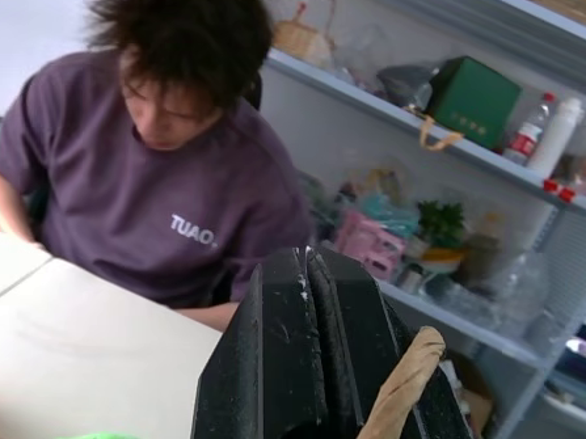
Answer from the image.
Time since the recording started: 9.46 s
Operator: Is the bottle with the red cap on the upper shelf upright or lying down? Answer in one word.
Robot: Upright
Operator: What depth would a depth sensor at the camera report for the spot at (484, 150)?
Robot: 58.3 inches
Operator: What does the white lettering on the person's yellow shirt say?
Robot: The shirt is purple, not yellow, and its white lettering reads "TUAO".
Operator: What distance separates the person at pixel (154, 181) from the camera?
Robot: 32.7 inches
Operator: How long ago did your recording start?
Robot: Your recording started 9.46 s ago.
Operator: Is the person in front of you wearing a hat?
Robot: No, no hat.
